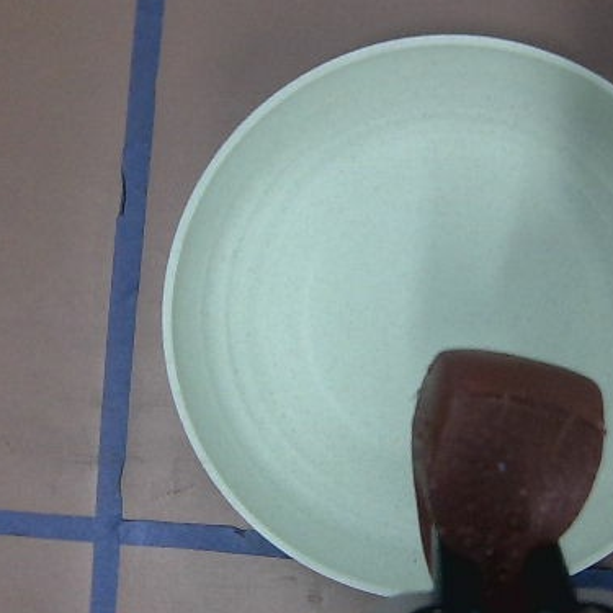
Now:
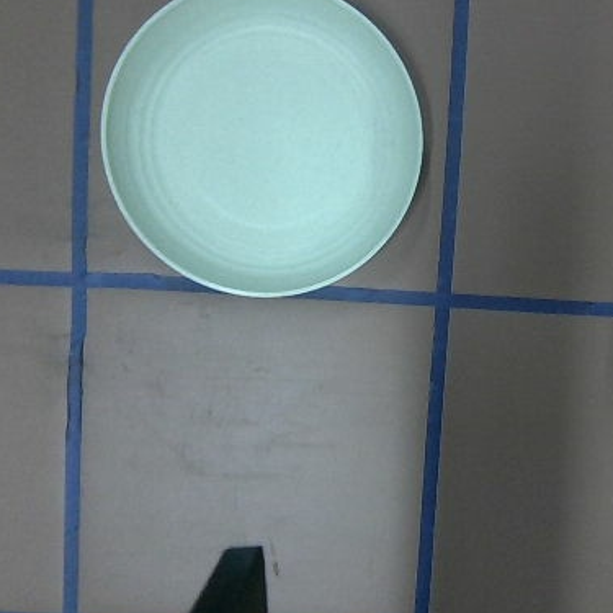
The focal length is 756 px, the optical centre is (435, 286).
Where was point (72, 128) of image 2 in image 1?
[110, 275]
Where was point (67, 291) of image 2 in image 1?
[88, 549]
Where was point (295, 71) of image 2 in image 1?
[502, 197]
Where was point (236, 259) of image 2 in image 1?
[379, 514]
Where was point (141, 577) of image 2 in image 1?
out of view
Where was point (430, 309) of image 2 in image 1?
out of view
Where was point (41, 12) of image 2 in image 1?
[67, 72]
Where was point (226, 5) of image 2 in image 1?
[398, 82]
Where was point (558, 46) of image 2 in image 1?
out of view
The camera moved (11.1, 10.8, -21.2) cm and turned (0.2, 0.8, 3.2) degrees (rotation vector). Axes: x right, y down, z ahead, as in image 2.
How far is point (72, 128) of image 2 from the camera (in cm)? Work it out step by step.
In image 1: (110, 275)
Lens distortion: small
Corrected for the turn = (110, 275) rotated by (-0.2, -0.8, -3.2) degrees = (97, 296)
Parallax in y = 296 - 128 = 168 px
Pixels from centre = 296 - 286 = 10 px
Depth = (focal length * move down - pixels from centre * move ahead) / parallax = (756 * 10.8 - 10 * (-21.2)) / 168 = (8164.8 - (-212)) / 168 = 8376.8 / 168 = 49.9 cm
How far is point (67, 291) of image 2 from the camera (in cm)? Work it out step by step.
In image 1: (88, 549)
Lens distortion: small
Corrected for the turn = (88, 549) rotated by (-0.2, -0.8, -3.2) degrees = (90, 573)
Parallax in y = 573 - 291 = 282 px
Pixels from centre = 573 - 286 = 287 px
Depth = (focal length * move down - pixels from centre * move ahead) / parallax = (756 * 10.8 - 287 * (-21.2)) / 282 = (8164.8 - (-6084.4)) / 282 = 14249.2 / 282 = 50.5 cm
